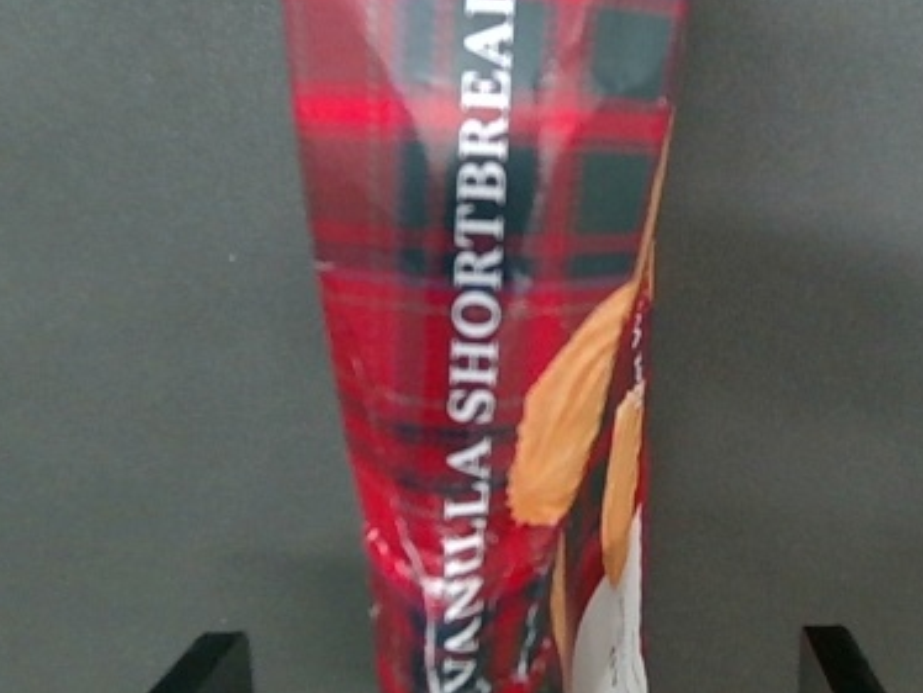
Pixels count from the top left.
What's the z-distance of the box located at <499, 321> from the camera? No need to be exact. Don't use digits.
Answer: eight centimetres
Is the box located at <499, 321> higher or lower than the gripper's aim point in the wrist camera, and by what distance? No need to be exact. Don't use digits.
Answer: up seven centimetres
